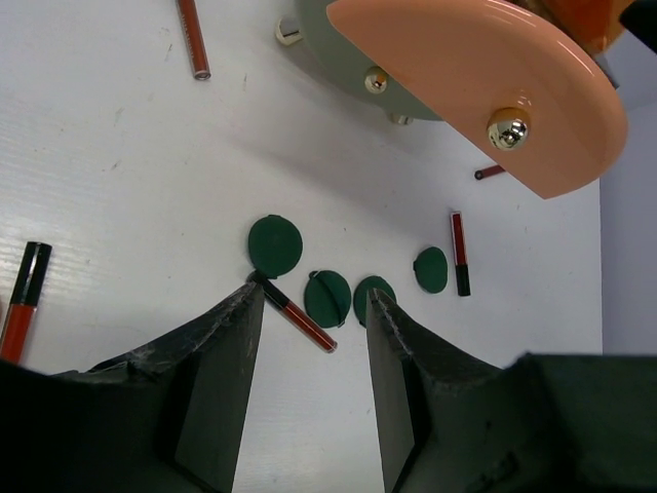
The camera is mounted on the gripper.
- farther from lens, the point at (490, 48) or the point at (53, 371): point at (53, 371)
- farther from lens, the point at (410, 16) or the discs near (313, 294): discs near (313, 294)
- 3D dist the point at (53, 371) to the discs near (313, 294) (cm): 19.8
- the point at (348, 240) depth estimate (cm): 39.8
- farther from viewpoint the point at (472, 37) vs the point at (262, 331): point at (262, 331)
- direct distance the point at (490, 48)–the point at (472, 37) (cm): 1.0
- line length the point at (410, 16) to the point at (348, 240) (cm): 23.9
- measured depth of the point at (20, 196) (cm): 24.8
